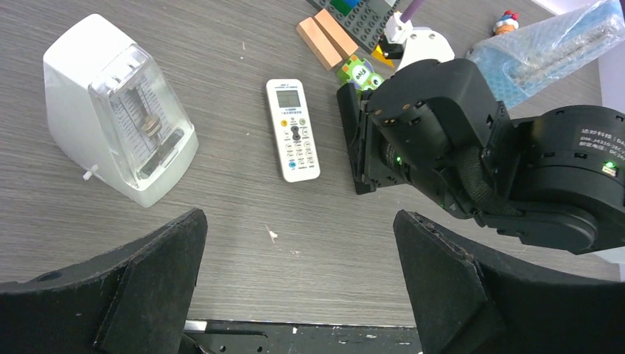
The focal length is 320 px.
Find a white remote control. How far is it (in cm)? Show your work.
Position in the image: (285, 90)
Edge pixels: (282, 79), (302, 180)
Size in pixels = sqrt((302 - 282)^2 + (180 - 79)^2) = 103 px
Real size ≈ 13.0 cm
Distance from the camera = focal length * real size / size in pixels = 320 * 13.0 / 103 = 40.4 cm
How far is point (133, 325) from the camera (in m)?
0.083
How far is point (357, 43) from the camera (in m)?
0.490
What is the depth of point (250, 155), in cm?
39.3
